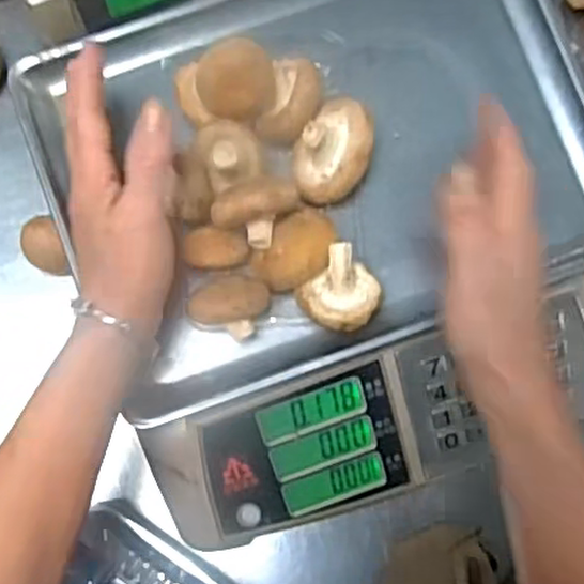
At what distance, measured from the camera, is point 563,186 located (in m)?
0.500

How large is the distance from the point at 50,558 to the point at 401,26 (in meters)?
0.387

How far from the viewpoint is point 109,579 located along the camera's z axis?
1.651 feet

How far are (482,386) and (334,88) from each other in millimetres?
229

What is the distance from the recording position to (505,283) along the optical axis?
368mm

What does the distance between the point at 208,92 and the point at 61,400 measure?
0.637 feet

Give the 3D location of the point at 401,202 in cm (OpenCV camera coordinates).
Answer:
(6.8, -5.4, 49.7)

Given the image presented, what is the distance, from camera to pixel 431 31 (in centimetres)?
51.5

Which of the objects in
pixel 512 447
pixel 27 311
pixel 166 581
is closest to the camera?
pixel 512 447

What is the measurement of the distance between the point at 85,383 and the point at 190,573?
0.671ft

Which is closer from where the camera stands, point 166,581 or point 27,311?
point 166,581

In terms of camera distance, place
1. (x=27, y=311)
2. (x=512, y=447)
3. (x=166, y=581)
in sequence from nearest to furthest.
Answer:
(x=512, y=447) < (x=166, y=581) < (x=27, y=311)

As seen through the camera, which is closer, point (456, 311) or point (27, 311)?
point (456, 311)

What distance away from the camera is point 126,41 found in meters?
0.501

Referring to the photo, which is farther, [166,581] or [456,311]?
[166,581]

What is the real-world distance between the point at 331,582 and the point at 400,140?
1.019 ft

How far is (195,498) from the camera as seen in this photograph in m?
0.498

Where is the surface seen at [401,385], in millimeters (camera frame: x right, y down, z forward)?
(72, 64, 509)

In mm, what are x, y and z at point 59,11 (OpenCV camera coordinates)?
(-167, -196, 557)

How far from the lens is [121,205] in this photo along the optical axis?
384 mm

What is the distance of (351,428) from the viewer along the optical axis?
0.515 metres

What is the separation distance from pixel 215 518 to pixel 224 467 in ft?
0.122

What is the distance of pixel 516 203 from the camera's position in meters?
0.387
